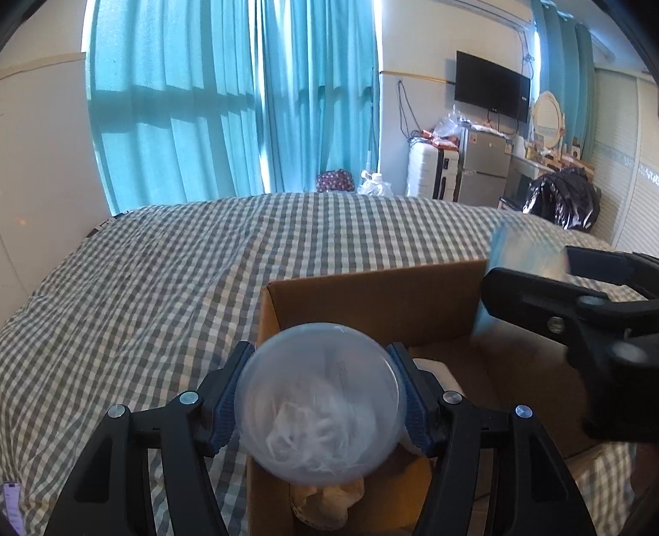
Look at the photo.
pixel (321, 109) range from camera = 184.3 cm
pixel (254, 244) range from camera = 37.7 cm
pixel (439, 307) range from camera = 22.1 cm
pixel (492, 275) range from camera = 8.6 cm
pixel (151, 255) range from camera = 37.6 cm
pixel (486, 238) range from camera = 39.0 cm
